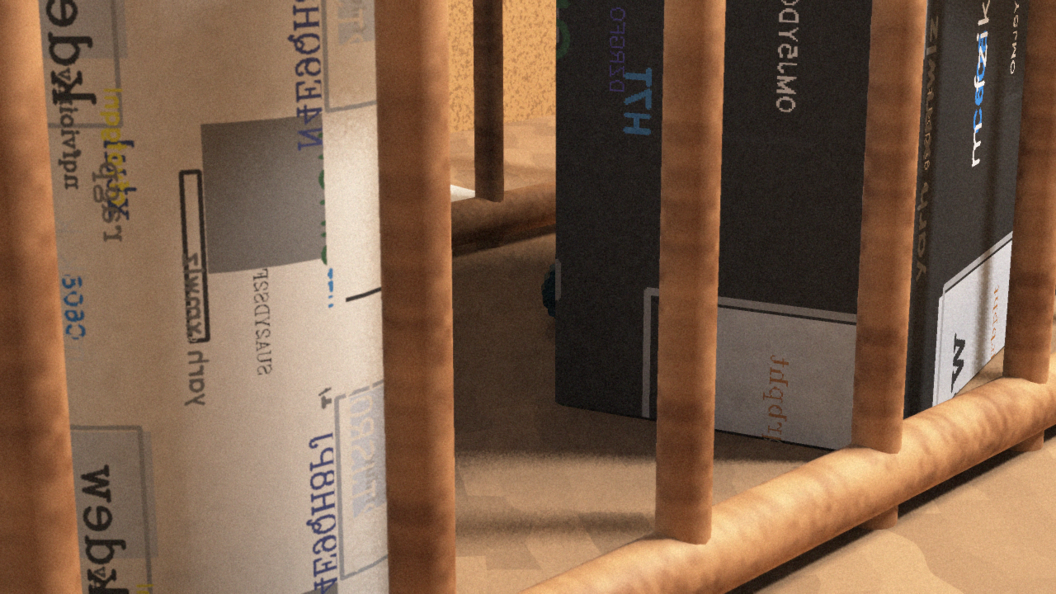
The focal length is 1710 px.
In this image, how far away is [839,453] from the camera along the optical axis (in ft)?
0.80

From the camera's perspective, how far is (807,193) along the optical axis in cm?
27.2

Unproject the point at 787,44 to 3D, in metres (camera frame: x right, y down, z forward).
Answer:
(0.041, -0.040, 0.268)

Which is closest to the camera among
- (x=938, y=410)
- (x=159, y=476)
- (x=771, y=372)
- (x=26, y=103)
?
(x=26, y=103)

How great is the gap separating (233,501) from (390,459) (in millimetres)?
25

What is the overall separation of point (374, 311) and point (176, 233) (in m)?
0.03

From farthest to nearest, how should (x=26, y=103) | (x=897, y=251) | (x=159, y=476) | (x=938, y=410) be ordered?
(x=938, y=410)
(x=897, y=251)
(x=159, y=476)
(x=26, y=103)

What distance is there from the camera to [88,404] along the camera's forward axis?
18.7 cm

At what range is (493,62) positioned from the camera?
0.41 meters

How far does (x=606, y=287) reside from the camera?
0.29 metres

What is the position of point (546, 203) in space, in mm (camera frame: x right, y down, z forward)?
(5, -24, 433)

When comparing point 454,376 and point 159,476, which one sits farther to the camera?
point 454,376

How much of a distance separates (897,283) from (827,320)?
0.119 ft

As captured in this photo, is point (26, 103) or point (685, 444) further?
point (685, 444)

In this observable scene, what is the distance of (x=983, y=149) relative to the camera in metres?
0.30

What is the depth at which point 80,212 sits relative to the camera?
181 millimetres

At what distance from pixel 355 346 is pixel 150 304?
2.5 centimetres

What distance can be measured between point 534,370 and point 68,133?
0.516 feet

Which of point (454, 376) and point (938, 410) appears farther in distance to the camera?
point (454, 376)

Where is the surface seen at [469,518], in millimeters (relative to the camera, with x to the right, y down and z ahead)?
(-9, 33, 253)

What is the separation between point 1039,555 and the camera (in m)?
0.24

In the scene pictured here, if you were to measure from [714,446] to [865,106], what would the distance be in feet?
0.20

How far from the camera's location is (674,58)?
20.0cm
